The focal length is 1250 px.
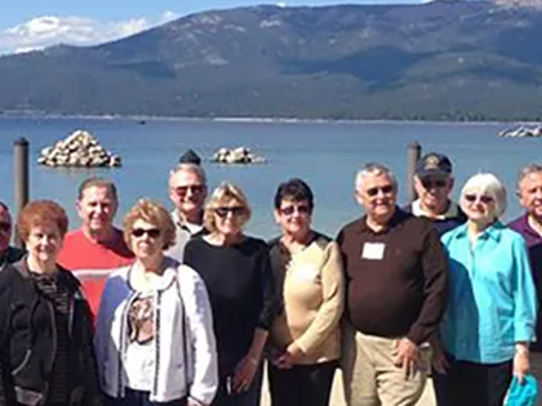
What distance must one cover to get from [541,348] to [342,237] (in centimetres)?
119

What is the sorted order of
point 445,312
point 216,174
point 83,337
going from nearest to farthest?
1. point 83,337
2. point 445,312
3. point 216,174

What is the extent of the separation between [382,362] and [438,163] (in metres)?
1.18

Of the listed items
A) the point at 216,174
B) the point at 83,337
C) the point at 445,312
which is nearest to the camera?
the point at 83,337

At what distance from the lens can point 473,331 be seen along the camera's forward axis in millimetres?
6434

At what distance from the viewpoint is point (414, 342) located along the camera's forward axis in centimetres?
617

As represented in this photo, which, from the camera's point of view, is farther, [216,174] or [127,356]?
[216,174]

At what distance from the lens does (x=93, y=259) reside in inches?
232

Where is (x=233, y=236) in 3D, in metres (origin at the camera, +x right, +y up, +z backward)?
(-0.18, -0.16, -6.02)

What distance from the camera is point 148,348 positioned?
5641 millimetres

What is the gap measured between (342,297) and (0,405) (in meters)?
1.84

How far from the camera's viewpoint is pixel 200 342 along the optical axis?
224 inches

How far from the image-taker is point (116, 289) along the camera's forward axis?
565cm

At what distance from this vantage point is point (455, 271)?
21.2 ft

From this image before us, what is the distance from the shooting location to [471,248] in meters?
6.45

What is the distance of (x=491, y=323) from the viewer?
6.40 m

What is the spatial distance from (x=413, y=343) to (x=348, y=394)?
0.48 meters

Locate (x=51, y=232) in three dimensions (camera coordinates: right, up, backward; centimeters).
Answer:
(-93, -13, -529)

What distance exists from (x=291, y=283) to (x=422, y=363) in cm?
76

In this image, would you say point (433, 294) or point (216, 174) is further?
point (216, 174)

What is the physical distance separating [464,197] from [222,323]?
1.45m

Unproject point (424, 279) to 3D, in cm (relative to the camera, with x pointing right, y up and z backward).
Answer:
(74, -37, -621)

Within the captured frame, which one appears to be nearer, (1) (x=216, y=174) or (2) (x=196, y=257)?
(2) (x=196, y=257)
